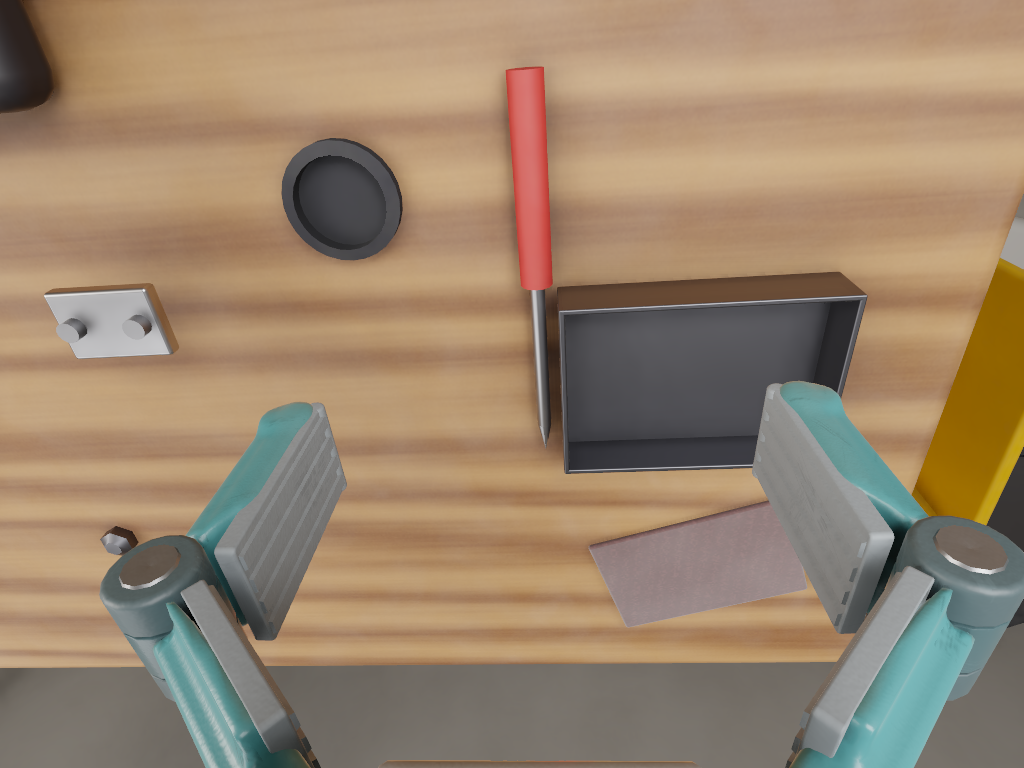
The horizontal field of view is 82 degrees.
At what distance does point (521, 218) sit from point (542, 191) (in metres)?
0.015

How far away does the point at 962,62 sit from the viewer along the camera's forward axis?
24.3 centimetres

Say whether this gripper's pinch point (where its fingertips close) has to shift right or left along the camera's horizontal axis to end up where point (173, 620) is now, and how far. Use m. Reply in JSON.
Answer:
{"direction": "left", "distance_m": 0.056}

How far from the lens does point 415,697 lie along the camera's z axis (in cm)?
144.2

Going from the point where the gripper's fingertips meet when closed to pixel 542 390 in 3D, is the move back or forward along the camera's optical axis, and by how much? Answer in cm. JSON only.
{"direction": "forward", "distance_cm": 18.6}

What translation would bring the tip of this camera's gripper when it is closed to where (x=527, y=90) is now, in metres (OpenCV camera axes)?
(-0.001, -0.132, 0.105)

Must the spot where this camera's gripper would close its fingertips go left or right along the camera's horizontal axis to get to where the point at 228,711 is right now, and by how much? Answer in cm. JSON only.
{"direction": "left", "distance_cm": 4.2}

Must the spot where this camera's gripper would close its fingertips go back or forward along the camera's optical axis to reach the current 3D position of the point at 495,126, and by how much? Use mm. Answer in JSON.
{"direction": "forward", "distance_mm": 127}

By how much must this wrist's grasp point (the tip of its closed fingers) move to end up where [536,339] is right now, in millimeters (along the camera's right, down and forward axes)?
(6, -35, 170)

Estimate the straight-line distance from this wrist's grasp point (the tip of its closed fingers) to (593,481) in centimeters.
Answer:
24.3

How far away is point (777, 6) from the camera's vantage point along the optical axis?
0.235 metres

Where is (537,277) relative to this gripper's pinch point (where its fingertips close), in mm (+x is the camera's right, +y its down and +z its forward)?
(5, -63, 147)

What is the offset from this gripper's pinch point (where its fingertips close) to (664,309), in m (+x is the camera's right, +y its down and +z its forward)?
(0.064, -0.046, 0.138)

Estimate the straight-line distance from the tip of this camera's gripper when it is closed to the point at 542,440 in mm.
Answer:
220

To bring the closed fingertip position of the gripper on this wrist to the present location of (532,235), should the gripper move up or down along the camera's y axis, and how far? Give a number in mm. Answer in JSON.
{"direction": "up", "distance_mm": 80}

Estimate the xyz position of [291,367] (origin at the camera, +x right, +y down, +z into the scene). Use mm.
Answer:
(-125, -9, 334)

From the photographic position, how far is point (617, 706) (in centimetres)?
138.6

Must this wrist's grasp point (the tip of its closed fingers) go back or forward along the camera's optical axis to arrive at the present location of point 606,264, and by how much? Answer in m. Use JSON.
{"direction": "forward", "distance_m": 0.159}

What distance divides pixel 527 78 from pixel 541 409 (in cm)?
16.5
